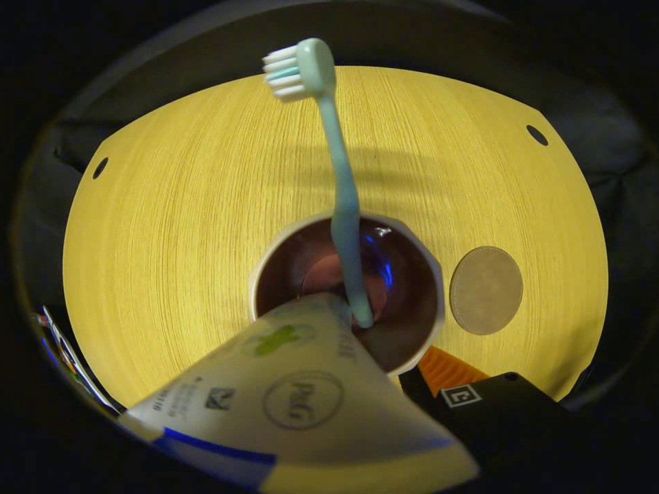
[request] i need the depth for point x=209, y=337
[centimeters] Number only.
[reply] 22.2
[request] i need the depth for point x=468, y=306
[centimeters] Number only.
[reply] 21.8
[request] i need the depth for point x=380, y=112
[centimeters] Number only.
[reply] 27.8
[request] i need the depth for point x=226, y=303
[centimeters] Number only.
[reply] 23.0
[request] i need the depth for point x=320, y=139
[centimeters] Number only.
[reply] 27.1
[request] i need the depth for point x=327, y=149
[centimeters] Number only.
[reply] 26.6
